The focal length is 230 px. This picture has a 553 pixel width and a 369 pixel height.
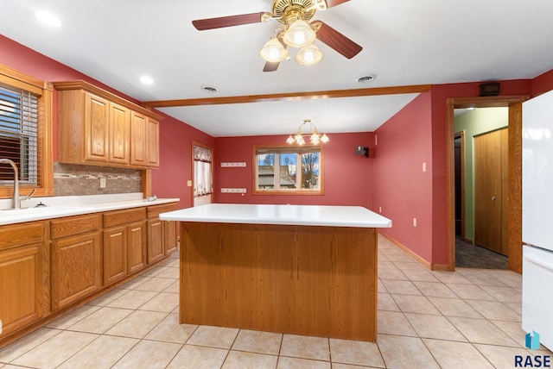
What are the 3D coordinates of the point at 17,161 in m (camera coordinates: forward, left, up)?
(2.20, 2.44, 0.22)

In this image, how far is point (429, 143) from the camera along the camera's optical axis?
10.1ft

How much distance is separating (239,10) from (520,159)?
142 inches

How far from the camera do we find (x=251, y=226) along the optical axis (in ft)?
5.99

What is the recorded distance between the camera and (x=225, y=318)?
1.89 metres

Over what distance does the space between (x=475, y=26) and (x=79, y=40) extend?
11.2ft

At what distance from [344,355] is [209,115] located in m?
4.06

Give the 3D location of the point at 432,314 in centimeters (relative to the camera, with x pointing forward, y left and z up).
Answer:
(206, -138, -115)

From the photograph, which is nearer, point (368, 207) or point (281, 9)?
point (281, 9)

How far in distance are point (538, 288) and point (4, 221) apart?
3.58 meters

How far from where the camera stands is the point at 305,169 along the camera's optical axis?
6.06 m

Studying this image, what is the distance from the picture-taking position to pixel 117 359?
5.04ft

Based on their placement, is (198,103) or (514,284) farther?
(198,103)

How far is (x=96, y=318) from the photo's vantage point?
6.55ft

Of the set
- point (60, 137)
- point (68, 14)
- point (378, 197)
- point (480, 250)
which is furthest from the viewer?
point (378, 197)

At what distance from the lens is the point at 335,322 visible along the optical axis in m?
1.75

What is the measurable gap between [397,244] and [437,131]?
2090mm

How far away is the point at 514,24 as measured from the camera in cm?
189

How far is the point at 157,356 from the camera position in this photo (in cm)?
156

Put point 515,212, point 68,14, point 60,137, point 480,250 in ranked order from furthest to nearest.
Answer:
point 480,250 > point 515,212 > point 60,137 > point 68,14

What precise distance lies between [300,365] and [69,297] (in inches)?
79.1

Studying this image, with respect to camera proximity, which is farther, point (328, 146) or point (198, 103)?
point (328, 146)

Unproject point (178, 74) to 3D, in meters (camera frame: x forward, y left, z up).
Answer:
(2.77, 1.16, 1.31)
